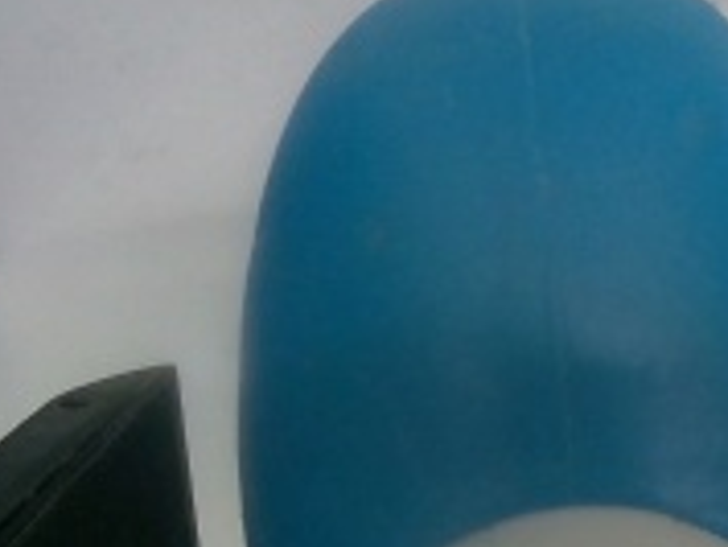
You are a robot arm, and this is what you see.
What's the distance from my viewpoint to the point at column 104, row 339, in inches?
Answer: It's about 9.4 in away.
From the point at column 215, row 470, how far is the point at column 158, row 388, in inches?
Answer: It comes to 6.1 in.
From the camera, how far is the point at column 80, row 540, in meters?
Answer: About 0.079 m.
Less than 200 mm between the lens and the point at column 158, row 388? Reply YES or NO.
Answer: YES
